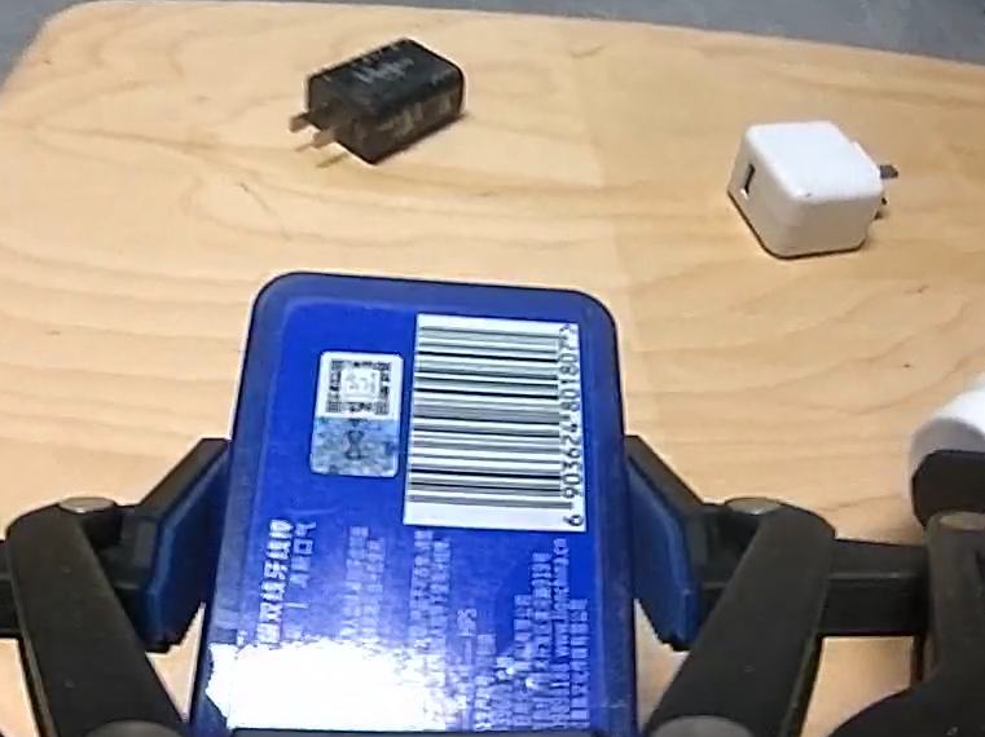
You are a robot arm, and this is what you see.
Suppose I rotate this shot 90° clockwise to make it portrait. Will the white charger located at [807, 189] sit higher or lower in the frame than the black charger located at [382, 97]?
a. lower
b. higher
a

Cropping steadily from the right border, which object starts losing pixels first: the white charger located at [807, 189] or the black charger located at [382, 97]?
a. the white charger
b. the black charger
a

